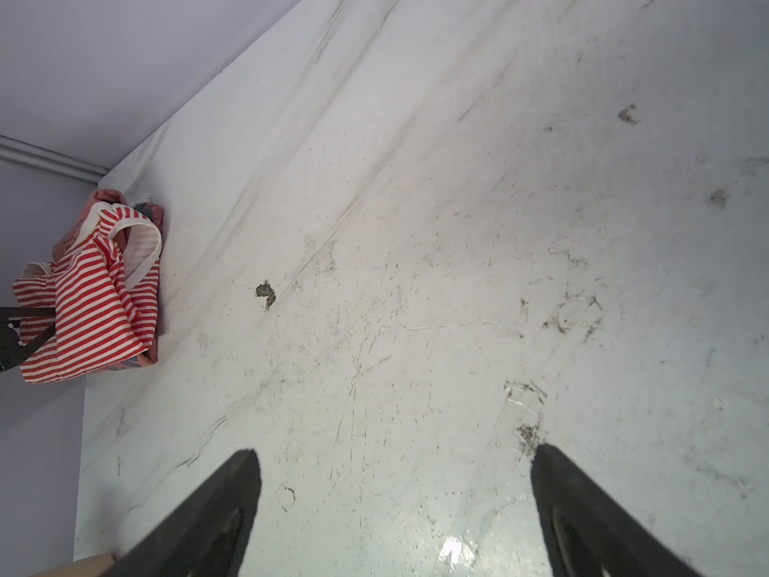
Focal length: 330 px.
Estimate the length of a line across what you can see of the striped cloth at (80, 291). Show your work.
Physical span ≈ 19.5 cm
Opposite edges: (16, 297), (158, 284)
Span in the image = √((158 − 16)² + (297 − 284)²) = 143 px
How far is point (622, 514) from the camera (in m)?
0.07
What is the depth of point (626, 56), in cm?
17.0
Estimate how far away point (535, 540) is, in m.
0.17
